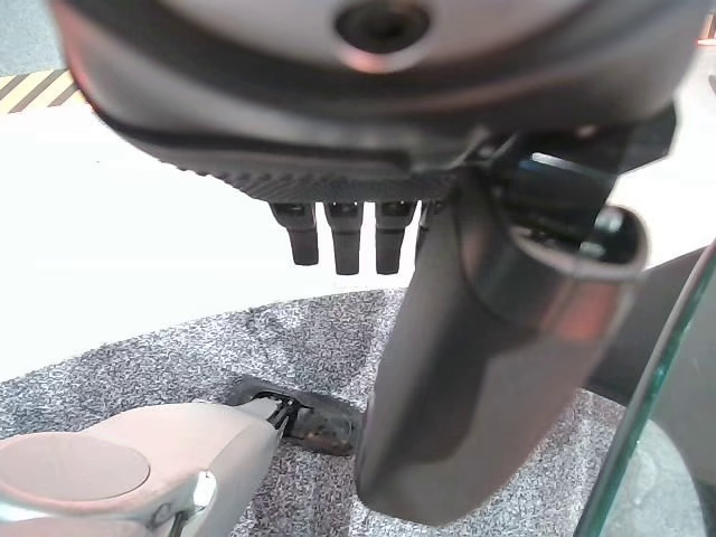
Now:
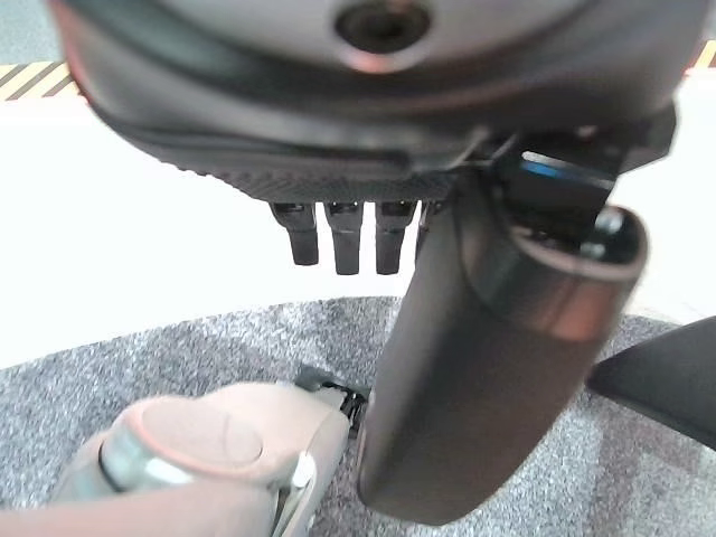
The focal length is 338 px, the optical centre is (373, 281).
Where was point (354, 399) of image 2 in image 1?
[289, 407]
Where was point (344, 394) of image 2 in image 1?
[277, 402]
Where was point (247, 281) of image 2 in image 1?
[168, 297]
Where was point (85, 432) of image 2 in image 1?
hidden
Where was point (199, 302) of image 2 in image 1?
[117, 326]
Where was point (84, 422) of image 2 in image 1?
hidden
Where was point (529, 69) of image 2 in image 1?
on the gripper
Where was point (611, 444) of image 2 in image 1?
hidden
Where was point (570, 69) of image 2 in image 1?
on the gripper
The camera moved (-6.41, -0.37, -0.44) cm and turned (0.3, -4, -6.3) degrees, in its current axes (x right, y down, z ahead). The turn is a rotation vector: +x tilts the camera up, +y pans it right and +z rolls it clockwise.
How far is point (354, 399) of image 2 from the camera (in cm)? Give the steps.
In image 1: (289, 407)
Lens distortion: small
Without the rotation = (289, 407) rotated by (-0.3, 4, 6.3) degrees = (300, 398)
Disparity in x = 300 − 354 = -54 px
Pixels from centre = 300 − 373 = -73 px
Depth = (focal length × move right − pixels from centre × move ahead) ÷ disparity = (338 × (-6.41) − (-73) × (-0.44)) ÷ (-54) = (-2166.58 − 32.12) ÷ (-54) = -2198.7 ÷ (-54) = 40.7 cm
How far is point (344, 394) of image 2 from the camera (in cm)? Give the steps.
In image 1: (277, 402)
Lens distortion: small
Without the rotation = (277, 402) rotated by (-0.3, 4, 6.3) degrees = (289, 392)
Disparity in x = 289 − 344 = -55 px
Pixels from centre = 289 − 373 = -84 px
Depth = (focal length × move right − pixels from centre × move ahead) ÷ disparity = (338 × (-6.41) − (-84) × (-0.44)) ÷ (-55) = (-2166.58 − 36.96) ÷ (-55) = -2203.54 ÷ (-55) = 40.1 cm
